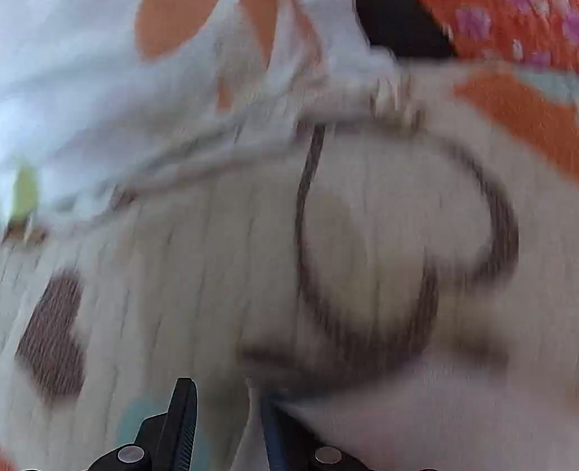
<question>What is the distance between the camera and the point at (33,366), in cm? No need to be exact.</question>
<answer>The point at (33,366) sits about 15 cm away.</answer>
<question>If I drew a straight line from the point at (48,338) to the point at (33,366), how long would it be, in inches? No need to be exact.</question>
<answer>I get 1 in.</answer>
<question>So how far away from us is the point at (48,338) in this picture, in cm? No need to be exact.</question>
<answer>It's 16 cm away.</answer>
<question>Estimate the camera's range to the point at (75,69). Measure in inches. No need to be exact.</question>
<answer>Roughly 6 in.</answer>
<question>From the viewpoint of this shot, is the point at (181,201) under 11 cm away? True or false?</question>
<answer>false</answer>
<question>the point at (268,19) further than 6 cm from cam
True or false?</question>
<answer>true</answer>
